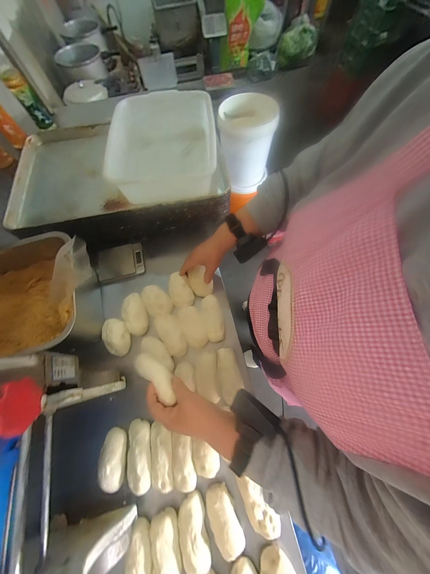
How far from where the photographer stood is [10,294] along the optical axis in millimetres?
470

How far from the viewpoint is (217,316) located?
0.489m

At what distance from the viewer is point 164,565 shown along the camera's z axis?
32.7cm

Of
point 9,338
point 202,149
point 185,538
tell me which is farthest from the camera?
point 202,149

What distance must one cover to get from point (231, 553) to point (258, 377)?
2.779 ft

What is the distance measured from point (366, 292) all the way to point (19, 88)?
1.201m

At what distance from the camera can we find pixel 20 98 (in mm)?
707

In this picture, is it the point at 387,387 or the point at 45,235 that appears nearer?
the point at 387,387

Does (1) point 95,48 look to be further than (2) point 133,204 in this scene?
Yes

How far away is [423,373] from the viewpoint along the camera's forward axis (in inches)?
5.27

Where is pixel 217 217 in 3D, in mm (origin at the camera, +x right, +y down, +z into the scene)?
(8, -208, 582)

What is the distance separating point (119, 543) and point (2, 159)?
118.5 centimetres

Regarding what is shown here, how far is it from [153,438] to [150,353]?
17.4 centimetres

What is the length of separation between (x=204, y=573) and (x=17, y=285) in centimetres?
68.7

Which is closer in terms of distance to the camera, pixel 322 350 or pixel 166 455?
pixel 322 350

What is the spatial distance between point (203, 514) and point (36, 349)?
423 mm

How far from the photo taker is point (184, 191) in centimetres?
49.6

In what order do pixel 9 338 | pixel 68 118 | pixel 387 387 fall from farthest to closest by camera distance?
pixel 68 118
pixel 9 338
pixel 387 387

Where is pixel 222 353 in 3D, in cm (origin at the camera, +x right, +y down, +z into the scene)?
(1.7, 15.5, 45.3)

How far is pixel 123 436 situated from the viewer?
40.2cm

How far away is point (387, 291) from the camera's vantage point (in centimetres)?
15.5

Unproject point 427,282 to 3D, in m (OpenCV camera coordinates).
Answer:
(0.151, -0.003, 0.138)

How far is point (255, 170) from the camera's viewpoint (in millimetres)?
1371
